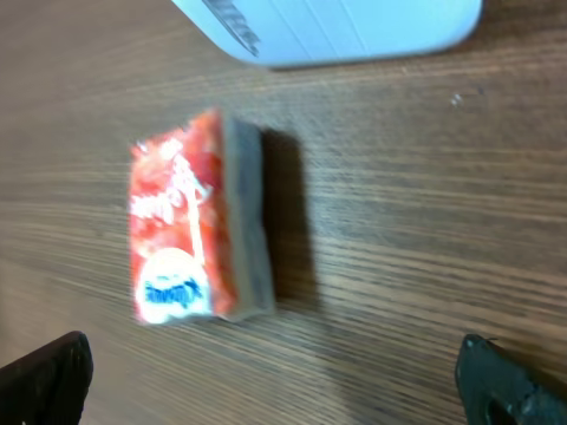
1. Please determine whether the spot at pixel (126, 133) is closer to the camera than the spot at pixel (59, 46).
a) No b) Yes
b
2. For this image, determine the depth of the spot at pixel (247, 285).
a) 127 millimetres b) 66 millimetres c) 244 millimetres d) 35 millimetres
a
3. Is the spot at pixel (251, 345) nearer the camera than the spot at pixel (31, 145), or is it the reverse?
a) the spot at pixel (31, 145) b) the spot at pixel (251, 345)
b
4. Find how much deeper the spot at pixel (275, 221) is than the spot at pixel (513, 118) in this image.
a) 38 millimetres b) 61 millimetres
a
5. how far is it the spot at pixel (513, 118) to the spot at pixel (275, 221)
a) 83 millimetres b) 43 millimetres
a
